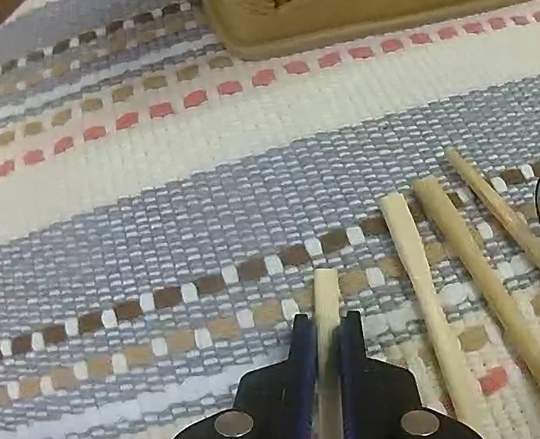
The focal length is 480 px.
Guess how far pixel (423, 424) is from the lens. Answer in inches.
3.0in.

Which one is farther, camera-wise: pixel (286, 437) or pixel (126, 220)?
Pixel (126, 220).

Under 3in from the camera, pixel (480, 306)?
Nope.

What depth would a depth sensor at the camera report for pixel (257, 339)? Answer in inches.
5.1in.

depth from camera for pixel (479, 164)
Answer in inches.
5.8in.

